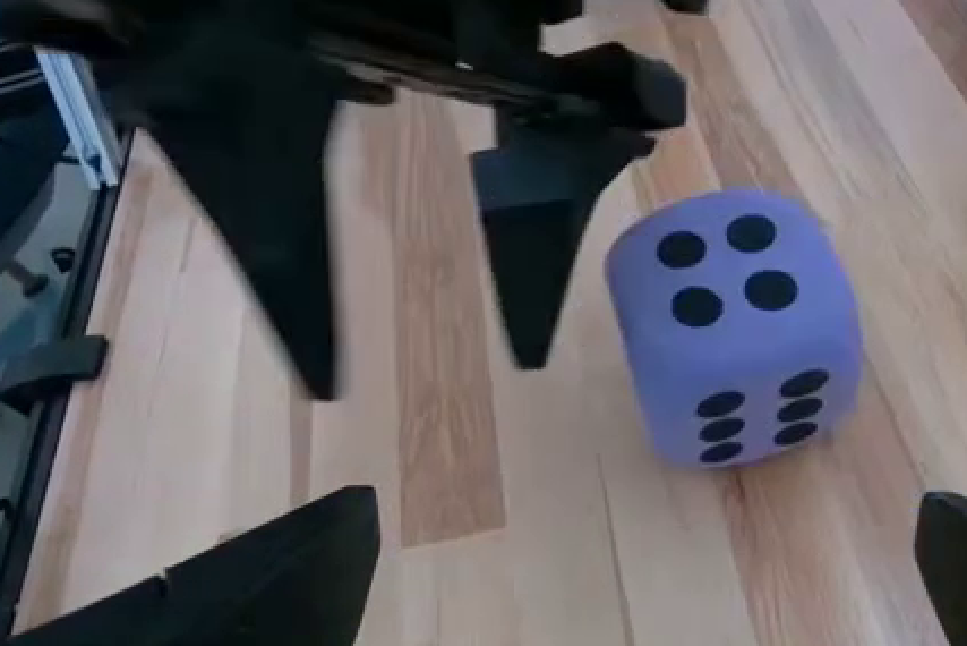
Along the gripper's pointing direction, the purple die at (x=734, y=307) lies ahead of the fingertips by 14.3 centimeters.
